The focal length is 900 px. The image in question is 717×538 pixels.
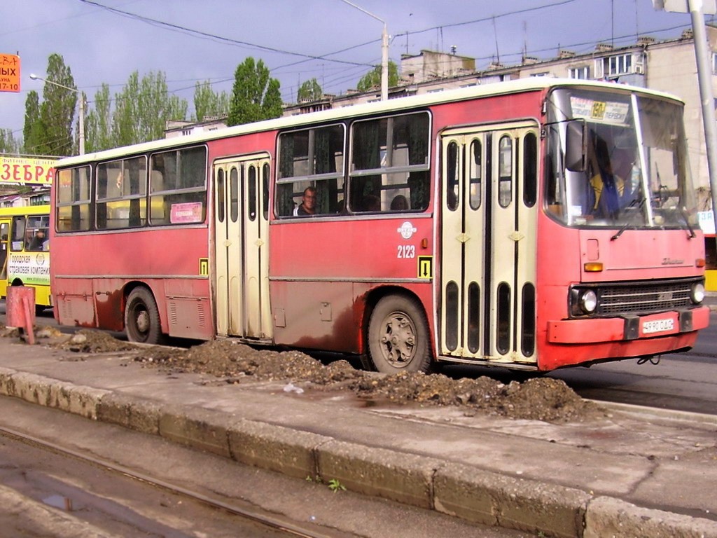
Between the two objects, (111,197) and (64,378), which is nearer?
(64,378)

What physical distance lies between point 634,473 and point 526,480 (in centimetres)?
76

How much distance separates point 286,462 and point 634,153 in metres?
4.69

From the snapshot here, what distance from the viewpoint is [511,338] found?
8609 millimetres

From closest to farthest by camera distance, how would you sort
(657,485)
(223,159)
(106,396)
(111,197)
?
1. (657,485)
2. (106,396)
3. (223,159)
4. (111,197)

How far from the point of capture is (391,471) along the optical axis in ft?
19.1

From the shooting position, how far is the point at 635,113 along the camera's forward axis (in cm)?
895

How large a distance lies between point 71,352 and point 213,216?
2.77 meters

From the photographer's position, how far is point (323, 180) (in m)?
10.9

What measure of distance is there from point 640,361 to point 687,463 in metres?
3.91

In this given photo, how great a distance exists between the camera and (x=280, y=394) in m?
8.77

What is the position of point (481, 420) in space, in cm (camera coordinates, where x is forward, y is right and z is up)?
(721, 99, -122)

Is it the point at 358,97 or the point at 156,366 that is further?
the point at 358,97

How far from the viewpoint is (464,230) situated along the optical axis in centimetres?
916

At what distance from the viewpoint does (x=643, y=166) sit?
881cm

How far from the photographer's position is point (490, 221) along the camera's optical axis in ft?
29.3

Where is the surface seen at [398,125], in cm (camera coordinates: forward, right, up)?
(1002, 45, 160)

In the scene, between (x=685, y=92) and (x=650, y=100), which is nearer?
(x=650, y=100)

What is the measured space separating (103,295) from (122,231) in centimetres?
125

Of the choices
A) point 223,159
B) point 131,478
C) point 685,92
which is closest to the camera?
point 131,478

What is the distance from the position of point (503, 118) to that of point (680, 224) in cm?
212

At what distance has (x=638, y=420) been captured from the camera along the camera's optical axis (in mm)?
7172

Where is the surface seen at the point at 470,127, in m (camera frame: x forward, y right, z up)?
(9.23, 1.15, 1.46)
